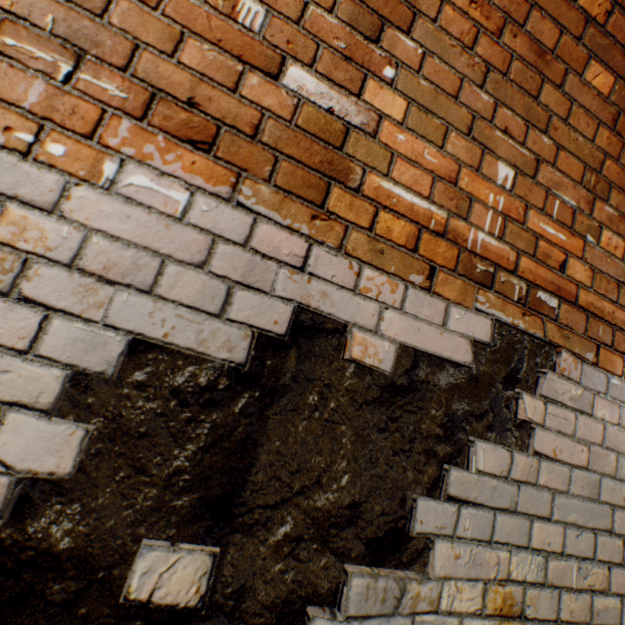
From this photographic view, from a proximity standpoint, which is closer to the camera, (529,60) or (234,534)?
(234,534)

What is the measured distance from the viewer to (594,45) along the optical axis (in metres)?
1.18

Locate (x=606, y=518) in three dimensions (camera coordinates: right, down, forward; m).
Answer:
(1.03, 0.72, 1.10)

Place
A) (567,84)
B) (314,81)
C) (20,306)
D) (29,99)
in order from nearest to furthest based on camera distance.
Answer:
(20,306)
(29,99)
(314,81)
(567,84)

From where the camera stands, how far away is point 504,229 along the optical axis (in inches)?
42.2

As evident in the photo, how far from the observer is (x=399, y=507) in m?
0.83

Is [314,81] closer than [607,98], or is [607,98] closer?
[314,81]

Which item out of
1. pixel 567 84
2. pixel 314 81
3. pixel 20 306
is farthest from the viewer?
pixel 567 84

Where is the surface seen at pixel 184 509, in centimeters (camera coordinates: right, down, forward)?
(-27, 41, 66)

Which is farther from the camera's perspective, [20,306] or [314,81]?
[314,81]

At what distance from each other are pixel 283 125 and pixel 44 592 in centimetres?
112

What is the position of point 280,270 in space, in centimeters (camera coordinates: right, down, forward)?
(-8, -11, 79)

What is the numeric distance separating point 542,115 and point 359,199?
2.80 ft

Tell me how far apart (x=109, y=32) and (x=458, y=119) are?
998 mm

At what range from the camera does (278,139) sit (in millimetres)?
829

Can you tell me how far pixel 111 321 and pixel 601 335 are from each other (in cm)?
162

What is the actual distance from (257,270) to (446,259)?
1.96ft

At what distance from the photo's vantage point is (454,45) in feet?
3.38

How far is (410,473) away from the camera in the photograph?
850 mm

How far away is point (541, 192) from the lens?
3.75 feet

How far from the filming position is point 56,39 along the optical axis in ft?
2.23

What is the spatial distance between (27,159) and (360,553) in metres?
1.16

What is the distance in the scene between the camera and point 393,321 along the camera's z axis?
87 centimetres
